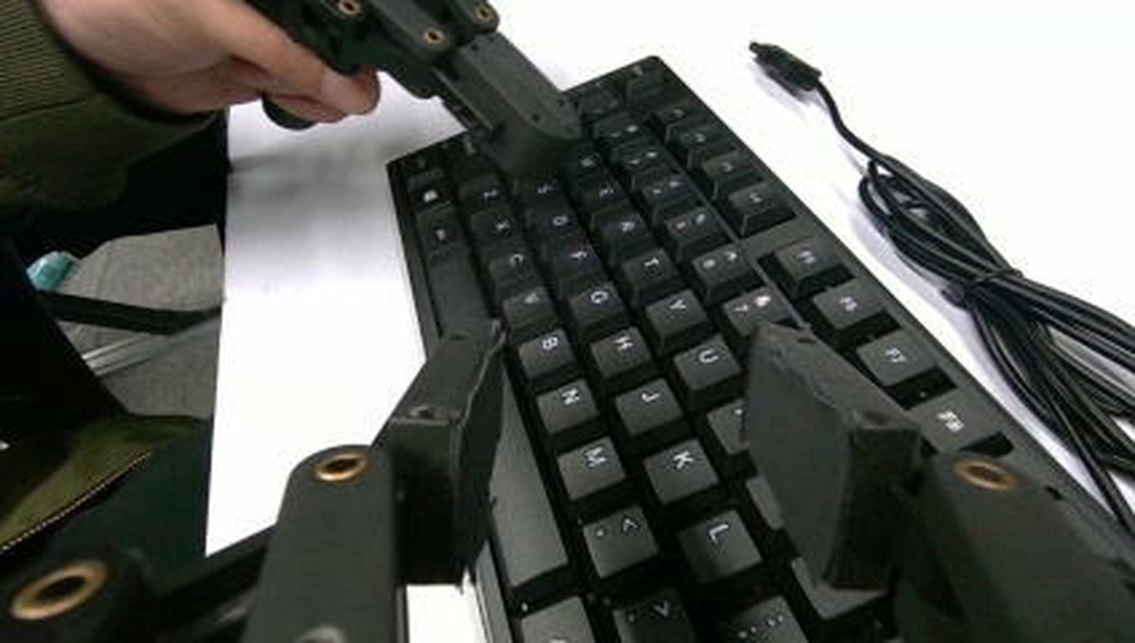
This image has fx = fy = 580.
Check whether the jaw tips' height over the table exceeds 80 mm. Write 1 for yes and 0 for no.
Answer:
0.
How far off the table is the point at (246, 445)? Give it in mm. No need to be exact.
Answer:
About 0 mm.
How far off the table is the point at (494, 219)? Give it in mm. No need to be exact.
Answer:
About 19 mm.
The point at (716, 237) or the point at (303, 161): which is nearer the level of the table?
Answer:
The point at (303, 161).
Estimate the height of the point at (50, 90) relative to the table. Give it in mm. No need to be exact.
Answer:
About 81 mm.
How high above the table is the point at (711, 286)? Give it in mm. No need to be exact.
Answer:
About 22 mm.
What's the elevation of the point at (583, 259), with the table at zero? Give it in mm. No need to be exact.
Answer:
About 20 mm.
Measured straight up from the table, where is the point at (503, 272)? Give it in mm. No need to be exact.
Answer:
About 19 mm.
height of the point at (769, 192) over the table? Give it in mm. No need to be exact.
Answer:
About 22 mm.
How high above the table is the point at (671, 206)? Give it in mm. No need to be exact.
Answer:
About 21 mm.
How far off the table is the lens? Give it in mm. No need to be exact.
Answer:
About 153 mm.
